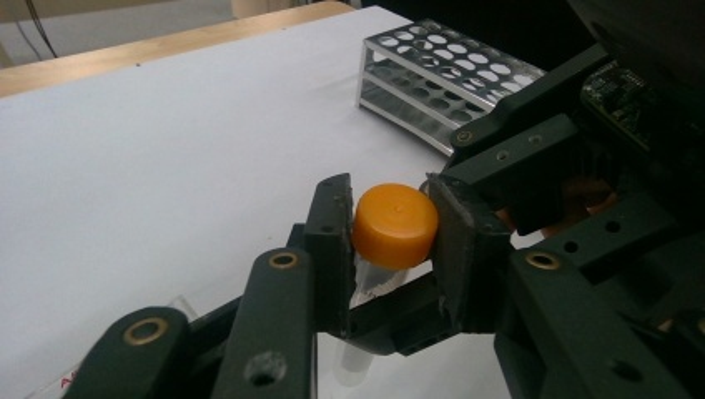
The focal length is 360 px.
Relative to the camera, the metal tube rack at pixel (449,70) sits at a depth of 12.0 inches.
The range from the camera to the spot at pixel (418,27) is 14.3 inches.
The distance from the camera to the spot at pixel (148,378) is 1.9 inches.
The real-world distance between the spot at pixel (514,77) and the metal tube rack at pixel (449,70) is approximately 2.3 inches.
